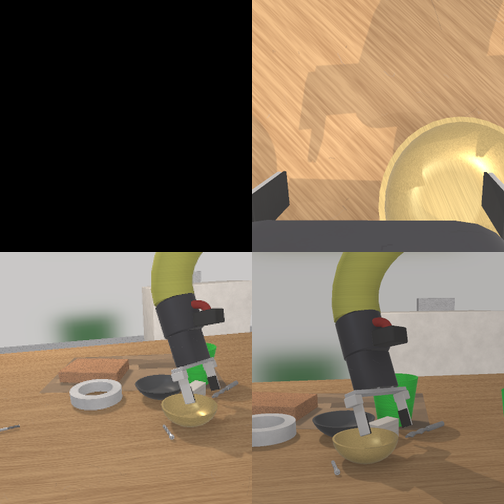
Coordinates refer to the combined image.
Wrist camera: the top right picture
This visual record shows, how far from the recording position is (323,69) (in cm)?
17.1

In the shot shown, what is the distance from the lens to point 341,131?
0.530 ft

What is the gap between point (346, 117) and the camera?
16.4 centimetres

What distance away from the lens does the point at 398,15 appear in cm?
18.3

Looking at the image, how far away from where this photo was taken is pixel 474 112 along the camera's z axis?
16.6cm

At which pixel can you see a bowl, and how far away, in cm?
(455, 173), 15.1 cm

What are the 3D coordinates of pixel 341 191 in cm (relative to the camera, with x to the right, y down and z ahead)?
(-2.2, 4.1, 15.3)

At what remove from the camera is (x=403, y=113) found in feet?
0.540

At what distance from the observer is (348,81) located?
170mm

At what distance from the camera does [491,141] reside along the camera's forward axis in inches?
5.49
